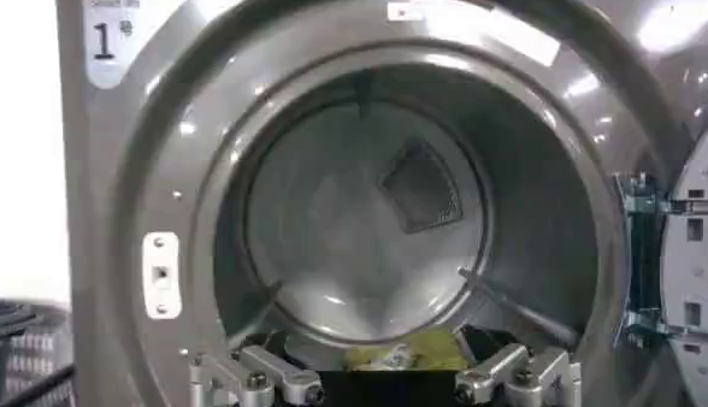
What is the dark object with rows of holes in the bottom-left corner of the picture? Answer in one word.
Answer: Basket
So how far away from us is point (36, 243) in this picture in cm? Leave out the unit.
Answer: 10
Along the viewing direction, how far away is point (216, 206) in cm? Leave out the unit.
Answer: 4
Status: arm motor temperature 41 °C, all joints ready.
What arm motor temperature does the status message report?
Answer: 41 °C
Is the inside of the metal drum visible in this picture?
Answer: Yes, the inside of the drum is visible.
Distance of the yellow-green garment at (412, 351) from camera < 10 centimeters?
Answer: yes
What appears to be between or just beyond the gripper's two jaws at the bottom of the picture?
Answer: Yellow-green fabric
